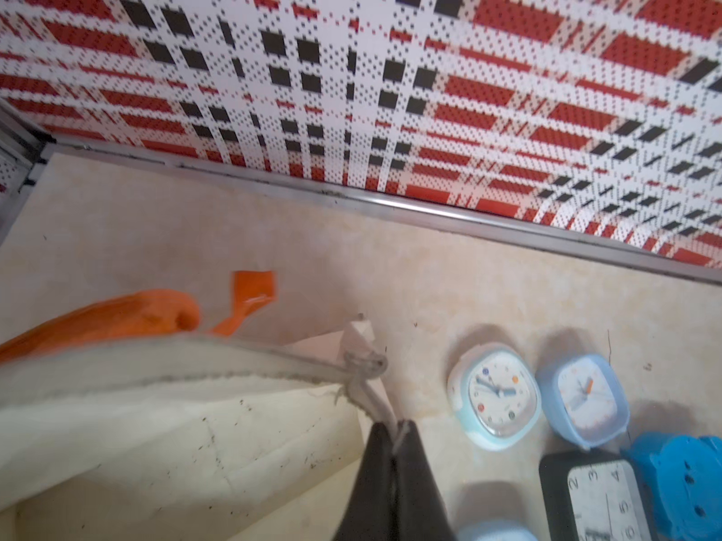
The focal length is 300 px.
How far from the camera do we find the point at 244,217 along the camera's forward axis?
406 mm

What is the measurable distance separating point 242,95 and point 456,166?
271mm

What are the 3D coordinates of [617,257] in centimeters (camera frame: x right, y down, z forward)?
(41.1, -1.9, 44.8)

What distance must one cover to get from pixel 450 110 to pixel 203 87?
0.265m

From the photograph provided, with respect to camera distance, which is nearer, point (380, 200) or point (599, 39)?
point (599, 39)

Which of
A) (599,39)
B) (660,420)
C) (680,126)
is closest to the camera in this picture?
(599,39)

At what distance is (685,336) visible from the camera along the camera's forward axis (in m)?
0.409

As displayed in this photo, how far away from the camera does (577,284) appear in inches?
16.44

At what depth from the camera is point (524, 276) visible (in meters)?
0.413

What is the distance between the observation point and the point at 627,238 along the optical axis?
1.553 feet

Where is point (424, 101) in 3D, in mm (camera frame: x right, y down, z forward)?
(69, -168, 314)

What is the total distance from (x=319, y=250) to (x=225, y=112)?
185 mm

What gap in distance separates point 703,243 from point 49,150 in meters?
0.961

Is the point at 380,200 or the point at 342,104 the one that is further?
the point at 380,200

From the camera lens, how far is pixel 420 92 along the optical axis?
30.5 cm

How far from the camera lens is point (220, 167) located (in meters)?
0.440

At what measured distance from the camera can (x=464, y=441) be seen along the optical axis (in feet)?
1.128

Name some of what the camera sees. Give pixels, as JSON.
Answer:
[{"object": "bag", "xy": [141, 422]}]
